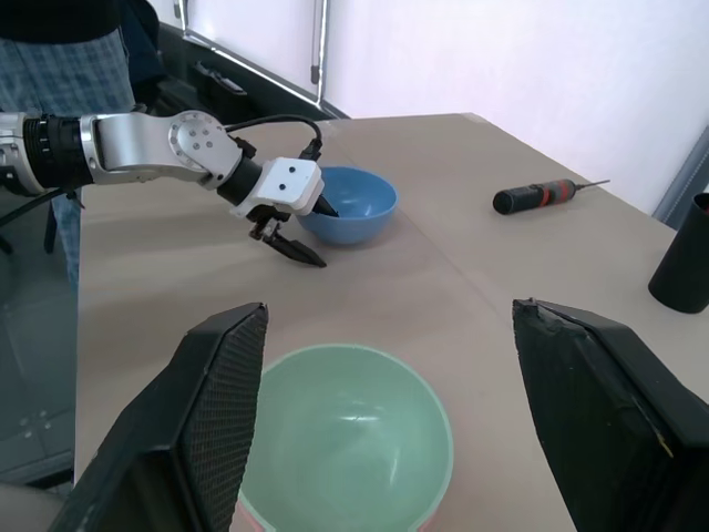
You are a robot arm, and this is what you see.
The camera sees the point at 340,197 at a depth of 56.1cm.
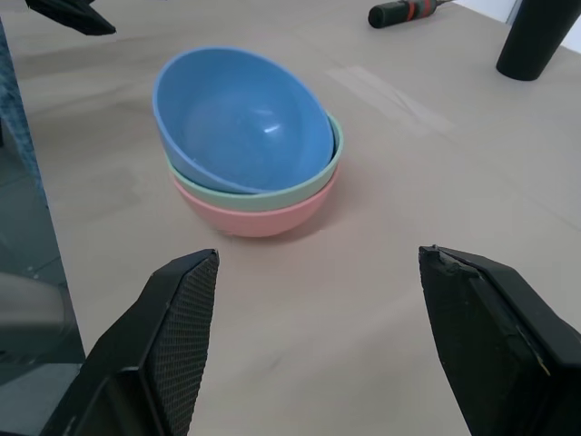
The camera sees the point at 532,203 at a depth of 33.1cm.
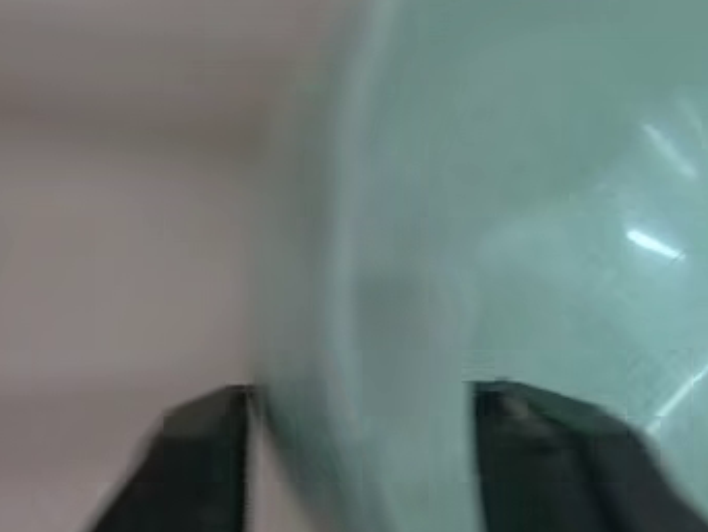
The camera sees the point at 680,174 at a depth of 15.7cm.
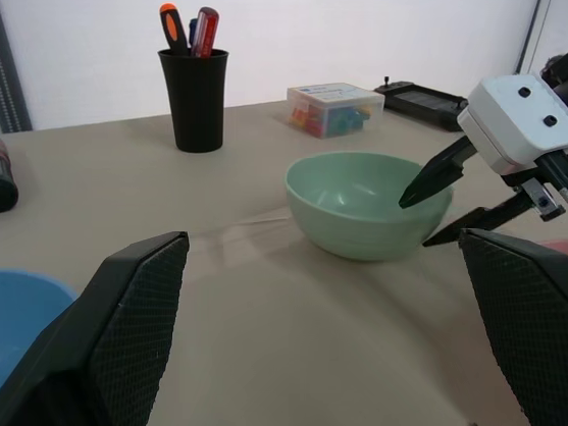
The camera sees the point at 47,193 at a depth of 40.4cm.
